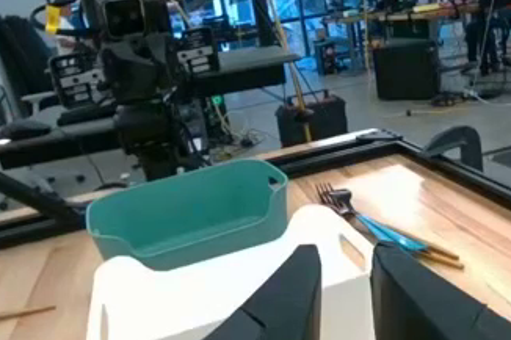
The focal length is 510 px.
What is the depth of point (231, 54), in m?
1.329
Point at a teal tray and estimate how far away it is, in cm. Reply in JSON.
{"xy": [188, 218], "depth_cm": 61.6}
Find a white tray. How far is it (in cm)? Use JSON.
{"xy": [157, 311], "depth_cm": 41.3}
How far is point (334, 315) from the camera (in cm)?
32.4
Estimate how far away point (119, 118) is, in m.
0.693
